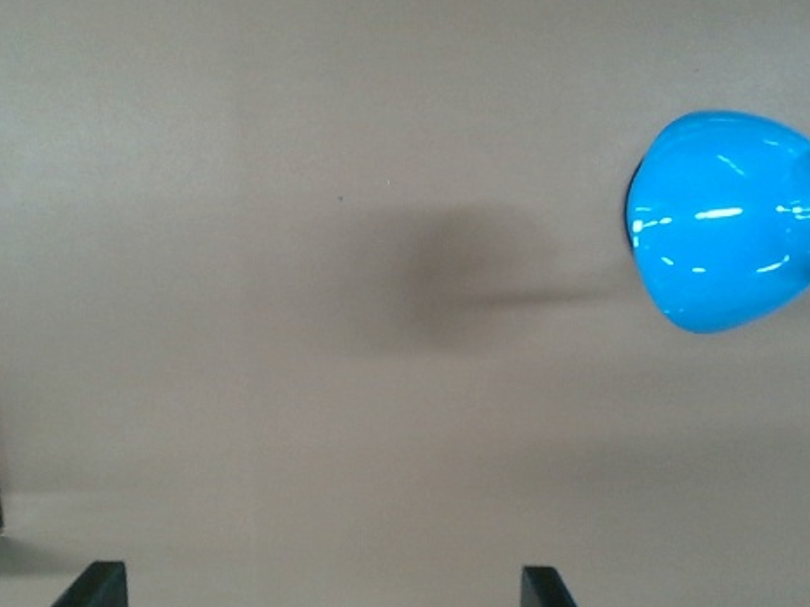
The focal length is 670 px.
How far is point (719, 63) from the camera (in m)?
0.544
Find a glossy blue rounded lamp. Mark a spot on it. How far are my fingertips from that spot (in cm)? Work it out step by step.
Where the fingertips would meet: pixel (330, 580), depth: about 16.4 cm
Glossy blue rounded lamp: pixel (741, 211), depth: about 31.8 cm
Forward = object depth - fingertip depth = 31.8 - 16.4 = 15.4 cm
Right of the fingertips: about 18.6 cm
Down from the fingertips: about -11.9 cm
Straight-line distance = sqrt(forward^2 + right^2 + down^2) = sqrt(15.4^2 + 18.6^2 + (-11.9)^2) = 26.9 cm
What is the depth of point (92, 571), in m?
0.145
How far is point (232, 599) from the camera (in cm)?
62.2
